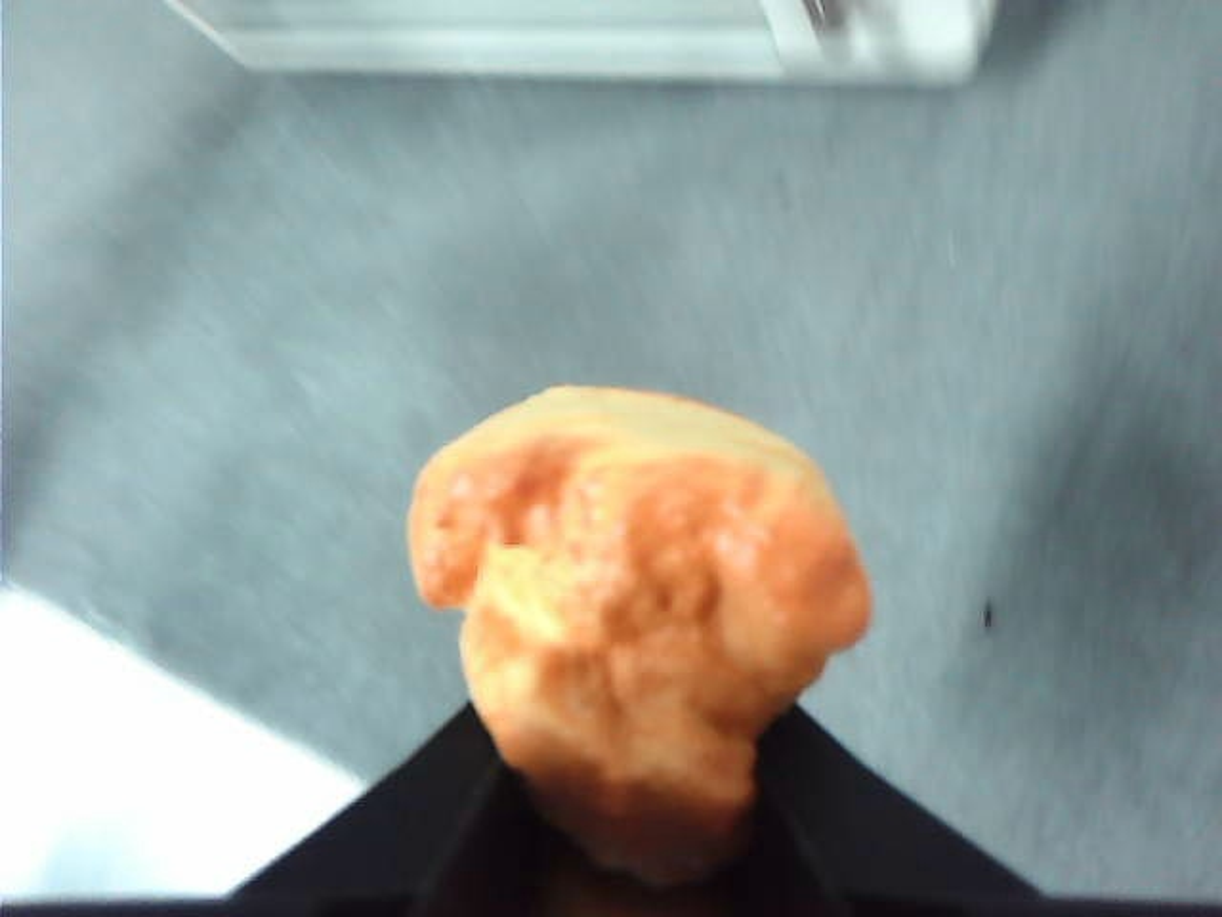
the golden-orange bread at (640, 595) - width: 4.2 cm
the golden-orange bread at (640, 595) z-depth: 8.0 cm
